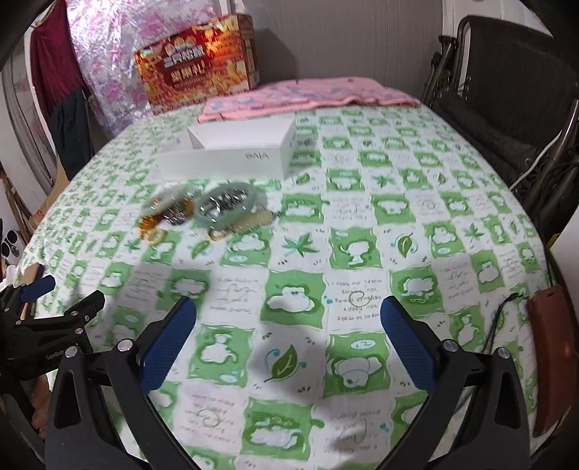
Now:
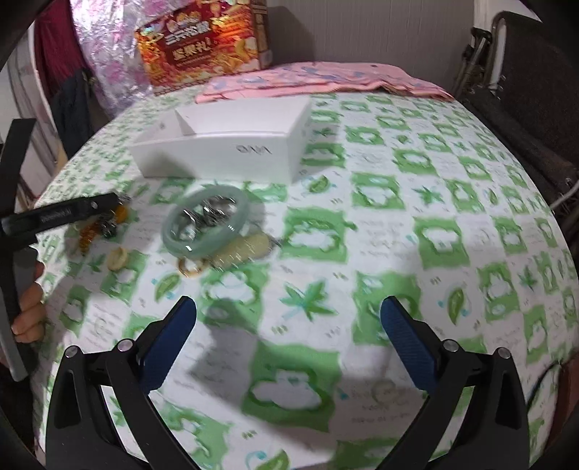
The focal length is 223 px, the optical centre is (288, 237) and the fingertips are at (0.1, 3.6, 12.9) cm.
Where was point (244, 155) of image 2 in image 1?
[250, 160]
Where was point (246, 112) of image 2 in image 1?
[246, 130]
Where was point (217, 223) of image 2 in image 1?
[234, 206]
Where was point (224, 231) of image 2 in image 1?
[240, 210]
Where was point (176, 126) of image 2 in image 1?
[188, 141]
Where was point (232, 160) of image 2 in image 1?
[240, 164]
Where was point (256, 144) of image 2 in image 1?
[258, 152]
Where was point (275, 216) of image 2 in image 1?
[274, 199]
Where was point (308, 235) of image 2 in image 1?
[297, 209]
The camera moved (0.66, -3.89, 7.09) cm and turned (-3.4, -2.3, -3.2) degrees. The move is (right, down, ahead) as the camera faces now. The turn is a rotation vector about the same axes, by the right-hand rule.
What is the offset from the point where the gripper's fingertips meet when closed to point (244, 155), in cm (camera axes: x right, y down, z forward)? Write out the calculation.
Match in image 1: (250, 160)
Lens distortion: small
With the camera's turn undone = (250, 160) rotated by (3.4, 2.3, 3.2) degrees = (263, 144)
Disparity in x = 263 − 244 = 19 px
Pixels from centre = 263 − 288 = -25 px
Depth = (focal length × move right − pixels from centre × move ahead) / disparity = (223 × 0.66 − (-25) × 7.09) / 19 = (147.18 − (-177.25)) / 19 = 324.43 / 19 = 17.1 cm
Right of the camera ≈ -3.6 cm
Down from the camera ≈ -6.7 cm
From the fingertips = (right, down, depth) − fingertips = (-3.6, -6.7, 17.1) − (0.1, 3.6, 12.9) = (-3.7, -10.3, 4.2) cm
Would closing now pinch that exact spot? no
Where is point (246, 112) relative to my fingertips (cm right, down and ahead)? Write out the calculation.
Match in image 1: (246, 130)
Lens distortion: large, but it mostly cancels out here
With the camera's turn undone = (246, 130) rotated by (3.4, 2.3, 3.2) degrees = (261, 112)
Disparity in x = 261 − 246 = 15 px
Pixels from centre = 261 − 288 = -27 px
Depth = (focal length × move right − pixels from centre × move ahead) / disparity = (223 × 0.66 − (-27) × 7.09) / 15 = (147.18 − (-191.43)) / 15 = 338.61 / 15 = 22.6 cm
Right of the camera ≈ -4.8 cm
Down from the camera ≈ -14.4 cm
From the fingertips = (right, down, depth) − fingertips = (-4.8, -14.4, 22.6) − (0.1, 3.6, 12.9) = (-4.9, -18.0, 9.7) cm
Would closing now pinch that exact spot? no
